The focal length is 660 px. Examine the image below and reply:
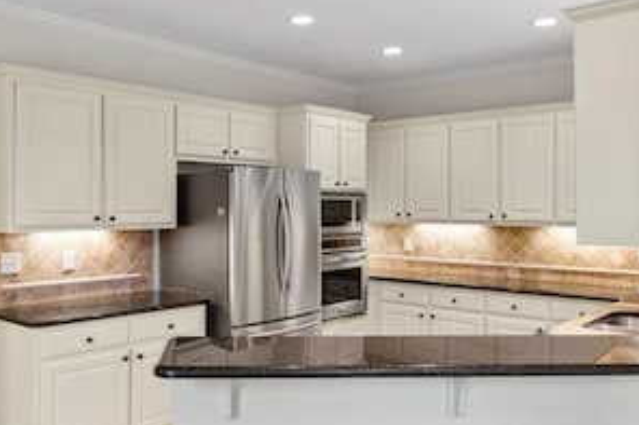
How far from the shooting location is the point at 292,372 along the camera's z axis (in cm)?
176

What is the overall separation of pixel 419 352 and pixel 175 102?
9.79 feet

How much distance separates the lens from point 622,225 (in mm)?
2543

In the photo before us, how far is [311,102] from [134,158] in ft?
7.72

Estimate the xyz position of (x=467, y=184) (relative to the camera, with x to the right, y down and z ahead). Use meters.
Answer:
(1.19, -0.23, 5.36)

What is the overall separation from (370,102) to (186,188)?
2.58 meters

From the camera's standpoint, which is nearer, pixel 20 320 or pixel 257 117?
pixel 20 320

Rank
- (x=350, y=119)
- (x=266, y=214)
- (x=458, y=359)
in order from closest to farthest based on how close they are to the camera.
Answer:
(x=458, y=359) < (x=266, y=214) < (x=350, y=119)

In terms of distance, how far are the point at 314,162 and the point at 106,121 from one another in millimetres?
1747

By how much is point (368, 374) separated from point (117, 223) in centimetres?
272

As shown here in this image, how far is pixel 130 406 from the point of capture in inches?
152

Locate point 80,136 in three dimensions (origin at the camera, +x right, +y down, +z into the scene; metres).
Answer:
(-1.43, -0.45, 3.87)

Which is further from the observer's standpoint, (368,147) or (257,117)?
(368,147)

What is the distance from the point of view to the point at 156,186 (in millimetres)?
4281

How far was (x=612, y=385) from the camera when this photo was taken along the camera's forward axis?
6.52 feet

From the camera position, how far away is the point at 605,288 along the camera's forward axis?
4929mm

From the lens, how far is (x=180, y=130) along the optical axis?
14.5ft

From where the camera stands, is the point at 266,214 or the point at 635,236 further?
the point at 266,214

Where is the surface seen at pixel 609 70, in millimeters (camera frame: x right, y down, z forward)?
(1125, -554, 2590)

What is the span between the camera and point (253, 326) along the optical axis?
4414mm

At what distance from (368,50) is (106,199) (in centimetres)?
227

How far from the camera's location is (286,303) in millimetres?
4681

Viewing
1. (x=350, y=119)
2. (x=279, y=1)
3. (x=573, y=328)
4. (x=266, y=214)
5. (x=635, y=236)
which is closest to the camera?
(x=635, y=236)
